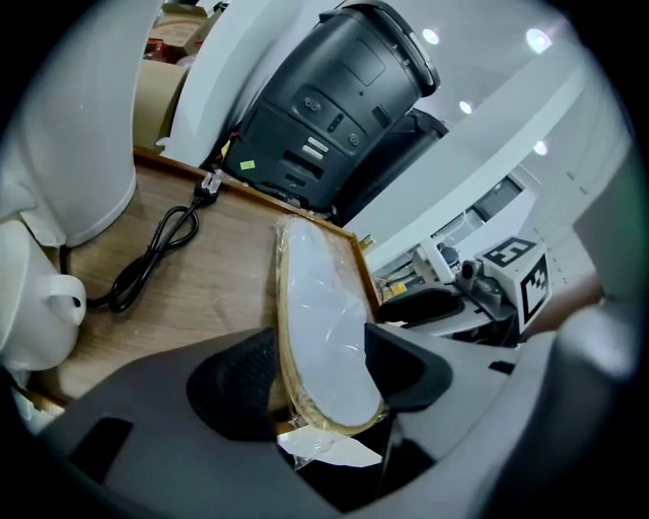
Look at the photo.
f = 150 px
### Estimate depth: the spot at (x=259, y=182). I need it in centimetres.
62.4 cm.

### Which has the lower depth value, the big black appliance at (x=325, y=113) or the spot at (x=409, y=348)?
The spot at (x=409, y=348).

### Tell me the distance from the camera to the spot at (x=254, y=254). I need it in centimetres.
18.3 cm.

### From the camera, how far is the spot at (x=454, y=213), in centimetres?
53.9 cm.

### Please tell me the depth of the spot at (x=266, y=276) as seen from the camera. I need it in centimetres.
18.0 cm.

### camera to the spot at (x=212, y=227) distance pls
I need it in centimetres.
16.4 cm.

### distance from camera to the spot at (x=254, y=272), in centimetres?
17.3 cm.

